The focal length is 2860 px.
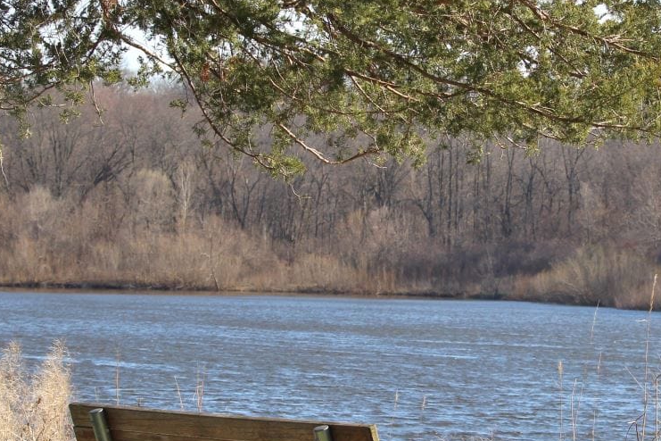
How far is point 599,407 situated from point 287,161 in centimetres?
2381

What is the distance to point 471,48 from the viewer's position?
16251 millimetres

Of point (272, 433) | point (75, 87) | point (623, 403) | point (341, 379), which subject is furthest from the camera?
point (341, 379)

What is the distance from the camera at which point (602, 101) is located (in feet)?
50.4

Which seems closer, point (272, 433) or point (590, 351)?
point (272, 433)

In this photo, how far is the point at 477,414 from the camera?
40.8 meters

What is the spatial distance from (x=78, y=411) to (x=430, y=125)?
13.8ft

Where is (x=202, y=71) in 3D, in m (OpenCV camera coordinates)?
(-0.79, -0.92, 17.74)

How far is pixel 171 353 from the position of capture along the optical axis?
212 feet

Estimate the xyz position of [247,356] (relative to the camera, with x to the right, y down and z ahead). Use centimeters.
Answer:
(-184, 302, 6350)

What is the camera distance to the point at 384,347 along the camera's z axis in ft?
235

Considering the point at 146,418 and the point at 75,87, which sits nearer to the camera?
the point at 146,418

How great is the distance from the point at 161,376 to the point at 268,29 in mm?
36705

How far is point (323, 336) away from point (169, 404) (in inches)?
1440

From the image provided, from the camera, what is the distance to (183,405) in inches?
1572

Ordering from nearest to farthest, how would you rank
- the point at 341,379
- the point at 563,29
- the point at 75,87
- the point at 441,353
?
the point at 563,29 < the point at 75,87 < the point at 341,379 < the point at 441,353

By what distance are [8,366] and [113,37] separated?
443 inches

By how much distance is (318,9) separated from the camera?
15798 mm

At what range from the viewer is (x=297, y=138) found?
59.6 ft

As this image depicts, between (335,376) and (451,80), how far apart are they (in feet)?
129

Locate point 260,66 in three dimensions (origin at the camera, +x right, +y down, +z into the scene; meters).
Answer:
(-0.43, -0.95, 17.73)

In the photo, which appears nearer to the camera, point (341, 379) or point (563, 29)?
point (563, 29)

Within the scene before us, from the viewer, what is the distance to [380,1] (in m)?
14.7
